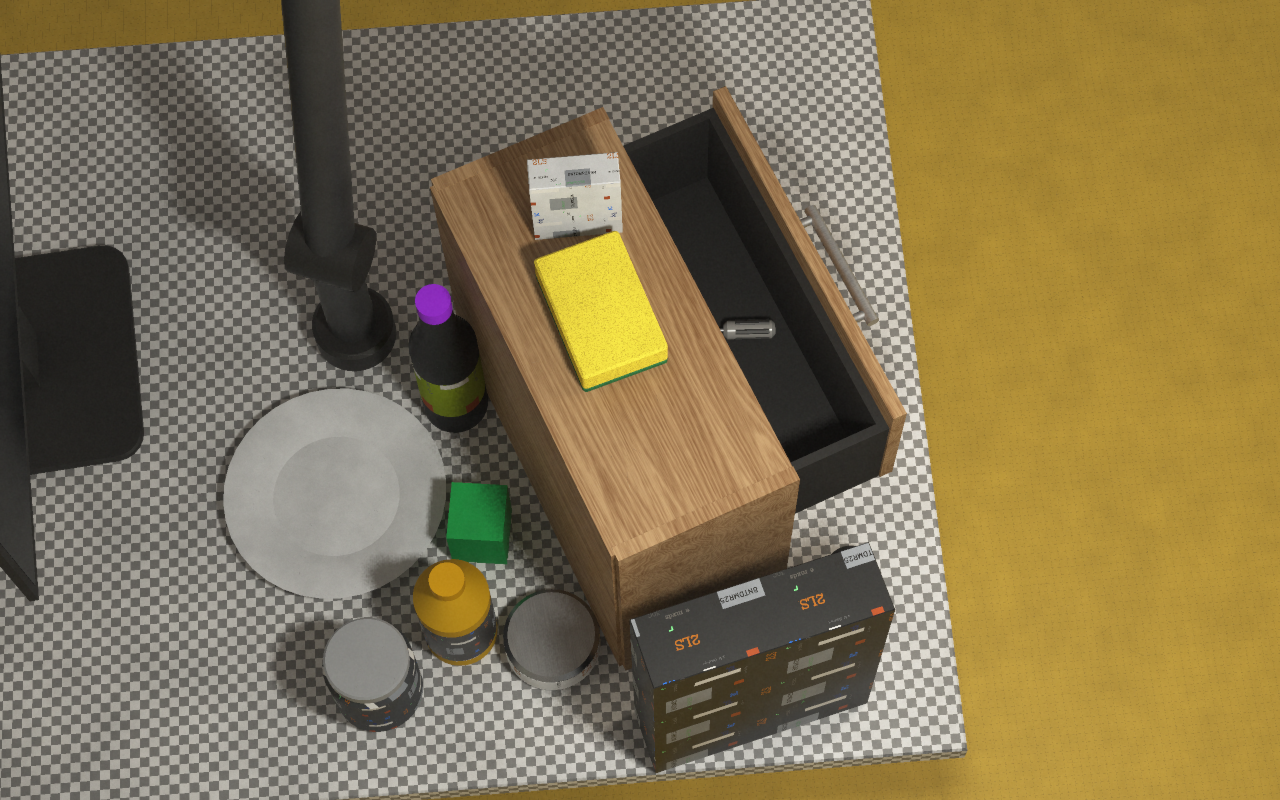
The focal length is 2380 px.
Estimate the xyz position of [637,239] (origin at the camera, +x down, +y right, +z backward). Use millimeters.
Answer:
(-130, -2, -1928)

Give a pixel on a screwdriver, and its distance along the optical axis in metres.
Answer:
[749, 329], 2.041 metres

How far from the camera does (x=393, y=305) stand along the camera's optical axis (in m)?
2.25

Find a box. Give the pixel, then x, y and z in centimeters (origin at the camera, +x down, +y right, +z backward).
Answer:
[759, 656], at (19.7, 9.2, -183.4)

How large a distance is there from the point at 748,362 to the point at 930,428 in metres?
0.86

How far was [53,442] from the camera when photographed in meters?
2.19

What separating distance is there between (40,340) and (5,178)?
6.48 inches

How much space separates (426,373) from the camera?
2079 mm

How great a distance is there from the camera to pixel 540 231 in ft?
6.28

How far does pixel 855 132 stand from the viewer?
231.6 cm

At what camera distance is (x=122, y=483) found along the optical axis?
7.182 ft

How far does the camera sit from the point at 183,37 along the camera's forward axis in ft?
10.11

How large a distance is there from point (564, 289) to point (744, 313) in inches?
9.38

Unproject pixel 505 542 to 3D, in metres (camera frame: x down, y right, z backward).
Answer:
(0.127, -0.120, -2.125)

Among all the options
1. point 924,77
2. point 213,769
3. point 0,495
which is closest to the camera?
point 0,495

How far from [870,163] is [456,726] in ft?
2.21

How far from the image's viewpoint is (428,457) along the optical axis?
2181mm

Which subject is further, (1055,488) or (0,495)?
(1055,488)

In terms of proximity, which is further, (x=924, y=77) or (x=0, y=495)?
(x=924, y=77)
